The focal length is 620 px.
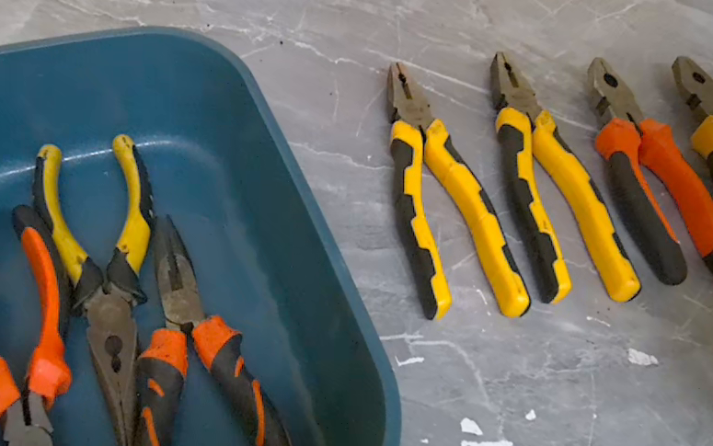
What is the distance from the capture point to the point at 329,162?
36.5 cm

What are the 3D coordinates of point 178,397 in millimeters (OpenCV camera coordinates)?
(-76, 70, 249)

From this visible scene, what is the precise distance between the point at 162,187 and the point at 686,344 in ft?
0.928

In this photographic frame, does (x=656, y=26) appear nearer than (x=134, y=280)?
No

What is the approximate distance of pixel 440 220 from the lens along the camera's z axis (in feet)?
1.154

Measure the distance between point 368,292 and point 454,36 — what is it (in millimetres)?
221

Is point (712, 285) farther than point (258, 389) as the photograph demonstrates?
Yes

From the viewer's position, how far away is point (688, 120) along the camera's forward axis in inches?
17.52

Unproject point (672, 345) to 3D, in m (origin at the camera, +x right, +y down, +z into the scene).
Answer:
(0.159, 0.060, 0.329)

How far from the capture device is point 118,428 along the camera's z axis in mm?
242

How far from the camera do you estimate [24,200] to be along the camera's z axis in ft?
0.994

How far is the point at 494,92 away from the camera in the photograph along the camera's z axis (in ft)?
1.379

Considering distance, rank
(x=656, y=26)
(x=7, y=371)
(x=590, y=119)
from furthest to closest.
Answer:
(x=656, y=26) → (x=590, y=119) → (x=7, y=371)

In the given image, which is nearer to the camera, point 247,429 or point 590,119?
point 247,429

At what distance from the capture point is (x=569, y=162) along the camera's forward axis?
375mm

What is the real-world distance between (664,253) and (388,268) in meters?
0.149

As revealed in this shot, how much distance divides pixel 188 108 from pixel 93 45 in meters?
0.055

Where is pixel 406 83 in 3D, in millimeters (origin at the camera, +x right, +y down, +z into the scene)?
(28, -79, 396)

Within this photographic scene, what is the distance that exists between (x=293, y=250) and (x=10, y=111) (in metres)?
0.158

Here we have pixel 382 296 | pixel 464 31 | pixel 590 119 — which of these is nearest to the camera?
pixel 382 296

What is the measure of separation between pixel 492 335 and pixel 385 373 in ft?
0.371

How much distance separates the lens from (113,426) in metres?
0.246

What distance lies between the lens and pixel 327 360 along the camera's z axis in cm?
25.3
